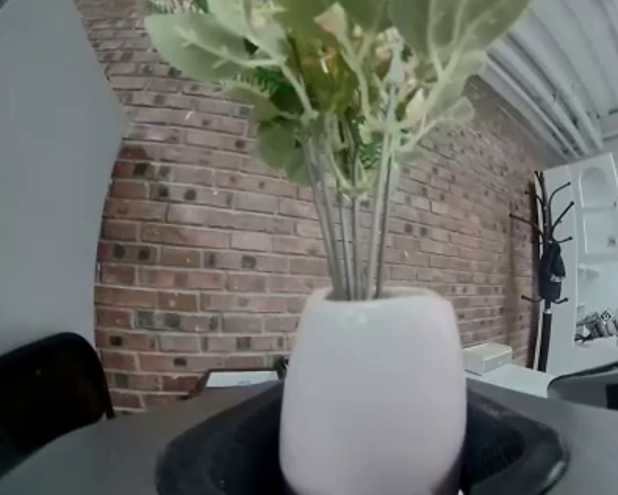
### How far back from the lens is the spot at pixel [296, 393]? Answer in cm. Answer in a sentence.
Measured from the camera, the spot at pixel [296, 393] is 6.2 centimeters away.

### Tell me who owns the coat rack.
Can't tell from the photo.

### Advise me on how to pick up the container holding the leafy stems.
Grip its sides gently and keep it upright.

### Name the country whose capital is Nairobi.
Nairobi is the capital of Kenya.

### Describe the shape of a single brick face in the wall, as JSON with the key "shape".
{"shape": "rectangle"}

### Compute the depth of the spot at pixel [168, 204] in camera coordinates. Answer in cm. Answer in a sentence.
The camera is separated from the spot at pixel [168, 204] by 64.8 centimeters.

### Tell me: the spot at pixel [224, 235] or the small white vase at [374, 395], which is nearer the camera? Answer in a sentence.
Of the spot at pixel [224, 235] and the small white vase at [374, 395], the one in front from the camera's view is the small white vase at [374, 395].

